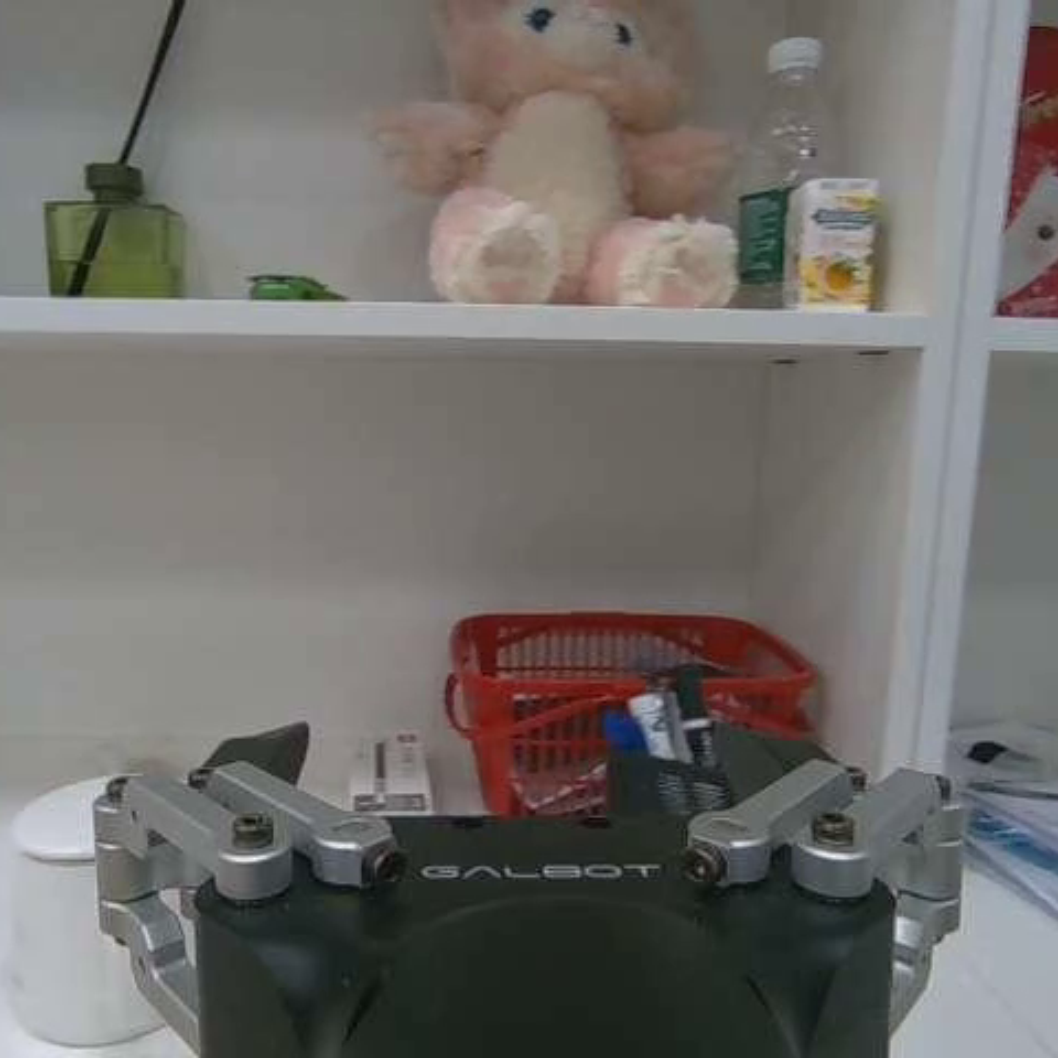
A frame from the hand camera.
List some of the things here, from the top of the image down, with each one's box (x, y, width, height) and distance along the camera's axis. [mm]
pink plush toy: [377, 0, 359, 309]; 546 mm
clear plastic bottle: [736, 37, 97, 272]; 530 mm
green glass bottle: [44, 163, 141, 135]; 618 mm
small juice carton: [785, 179, 94, 134]; 489 mm
green toy car: [249, 276, 97, 26]; 507 mm
red plastic basket: [445, 613, 371, 203]; 547 mm
white small box: [348, 732, 86, 84]; 611 mm
white canister: [7, 778, 156, 269]; 375 mm

